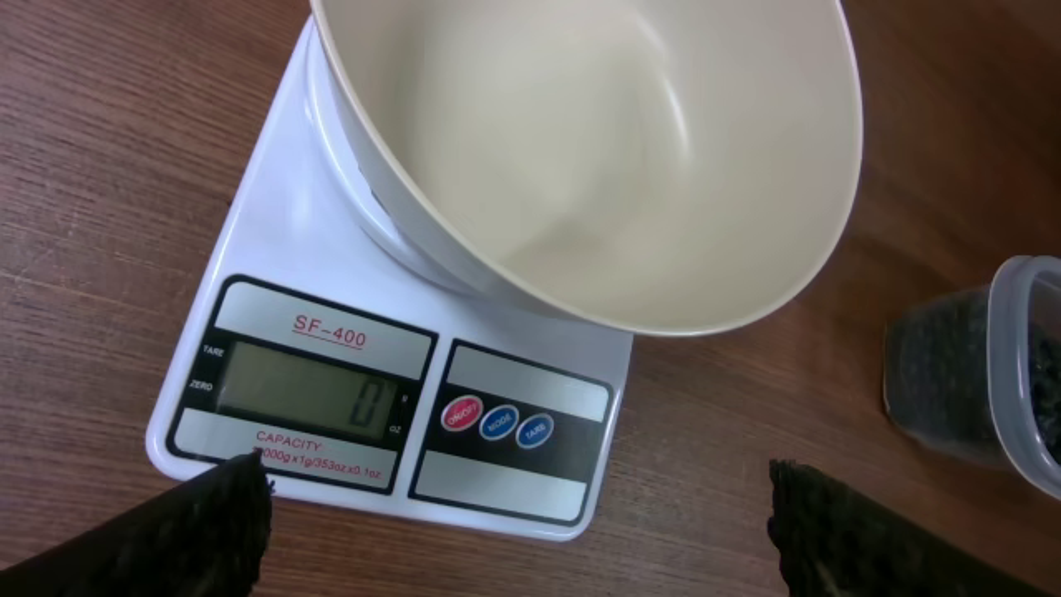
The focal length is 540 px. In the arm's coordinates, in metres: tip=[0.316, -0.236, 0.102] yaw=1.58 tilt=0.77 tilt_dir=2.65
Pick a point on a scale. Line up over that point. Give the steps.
Scale: at (421, 398)
Spot straight below the gripper: (408, 451)
Offset right in the picture ≈ 0.003 m
Offset up in the picture ≈ 0.018 m
Picture right, in the arm's axes = (cos(yaw), sin(yaw)) = (cos(1.58), sin(1.58)) = (-0.009, 1.000)
Picture up, in the arm's axes = (-sin(yaw), cos(yaw)) = (-1.000, -0.009)
Move = offset right × picture right + offset up × picture up = 0.003 × (-0.009, 1.000) + 0.018 × (-1.000, -0.009) = (-0.018, 0.003) m
Goal = tip + move = (0.316, -0.236) + (-0.018, 0.003) = (0.298, -0.233) m
Length of the move = √((-0.018)² + 0.003²) = 0.018 m
Lined up to begin with (within 0.02 m)? 0.018 < 0.02, so yes
